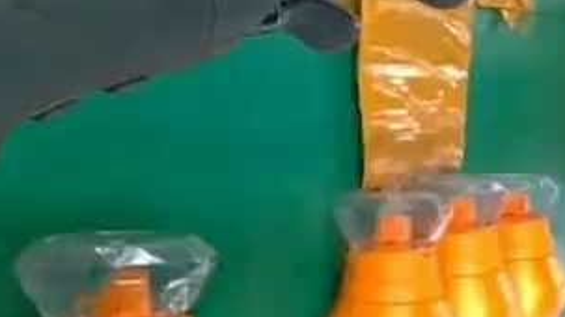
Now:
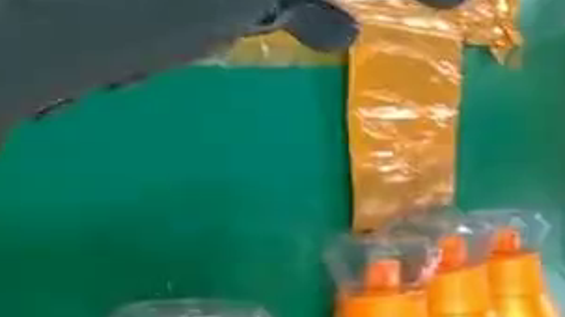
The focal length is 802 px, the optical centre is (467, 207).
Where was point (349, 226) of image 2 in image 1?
[360, 183]
